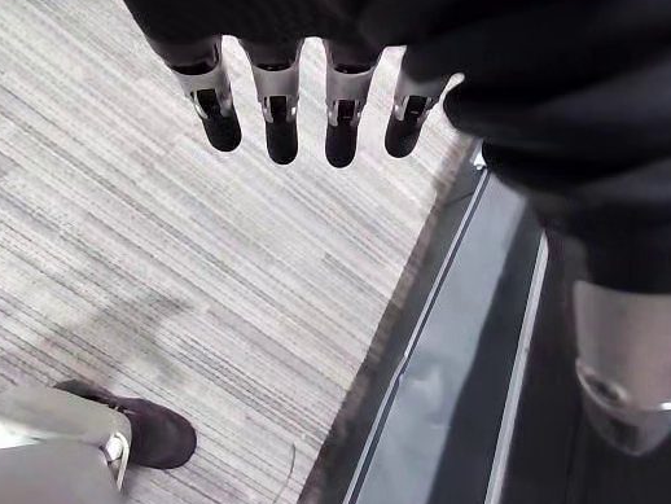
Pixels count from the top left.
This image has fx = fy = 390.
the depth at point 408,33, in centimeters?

Approx. 6.5 centimeters

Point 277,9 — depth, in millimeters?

Approx. 75 millimeters

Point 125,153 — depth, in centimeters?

Approx. 57.3 centimeters

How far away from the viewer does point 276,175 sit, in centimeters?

Approx. 66.9 centimeters

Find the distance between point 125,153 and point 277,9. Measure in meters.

Approx. 0.589 meters

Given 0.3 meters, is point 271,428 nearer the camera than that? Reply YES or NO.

NO

